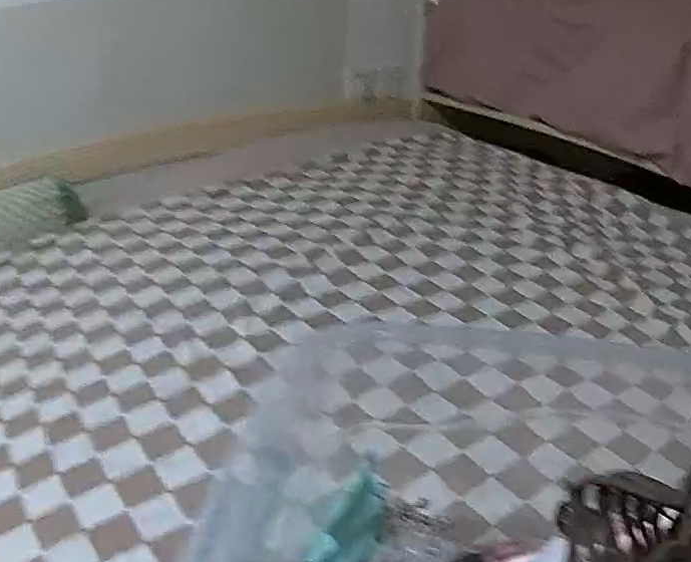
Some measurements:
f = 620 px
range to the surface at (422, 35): 59in
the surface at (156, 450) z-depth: 20in
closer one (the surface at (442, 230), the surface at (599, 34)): the surface at (442, 230)
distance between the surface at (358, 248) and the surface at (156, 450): 18in
